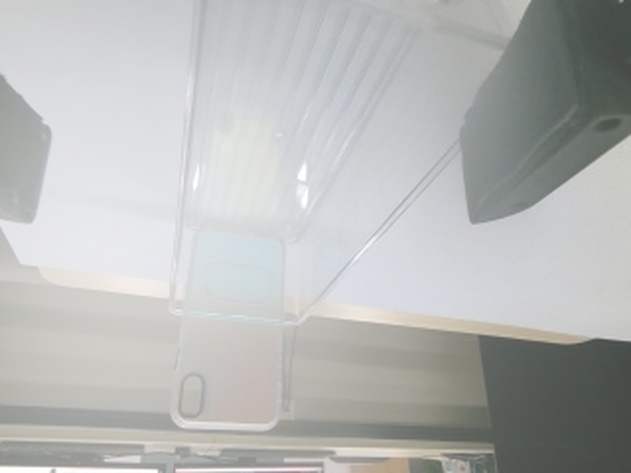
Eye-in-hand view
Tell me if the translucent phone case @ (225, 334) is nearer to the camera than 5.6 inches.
no
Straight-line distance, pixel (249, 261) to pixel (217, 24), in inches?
approximately 7 inches
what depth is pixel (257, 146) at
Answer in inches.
approximately 10 inches
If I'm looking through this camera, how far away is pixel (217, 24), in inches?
approximately 8 inches
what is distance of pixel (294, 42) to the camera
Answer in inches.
approximately 8 inches
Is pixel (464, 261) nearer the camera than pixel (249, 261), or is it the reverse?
pixel (249, 261)
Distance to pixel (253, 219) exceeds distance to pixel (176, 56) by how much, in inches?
approximately 5 inches
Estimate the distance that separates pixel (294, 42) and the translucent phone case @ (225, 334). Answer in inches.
approximately 8 inches
